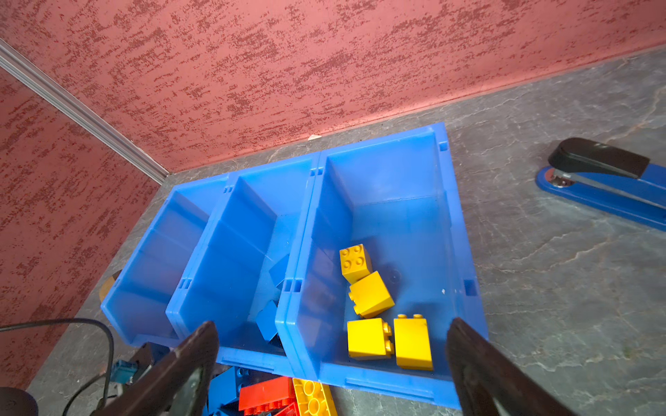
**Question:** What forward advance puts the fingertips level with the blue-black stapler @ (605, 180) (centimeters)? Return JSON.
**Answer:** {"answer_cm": 16.0}

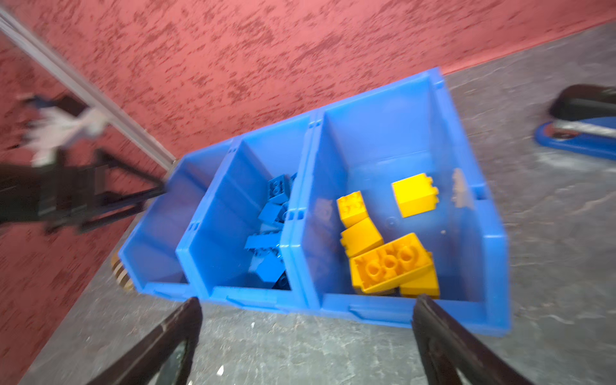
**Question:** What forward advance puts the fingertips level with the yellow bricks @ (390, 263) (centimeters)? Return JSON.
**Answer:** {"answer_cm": 9.2}

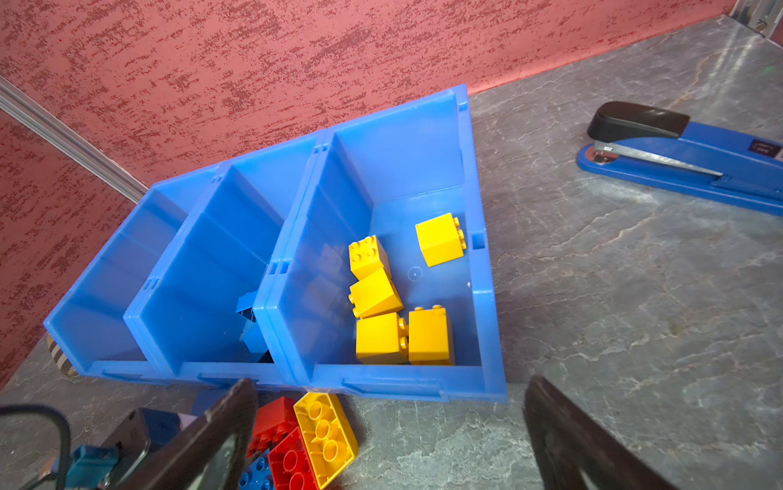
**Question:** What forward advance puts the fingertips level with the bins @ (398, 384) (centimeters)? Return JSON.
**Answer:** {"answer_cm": 6.0}

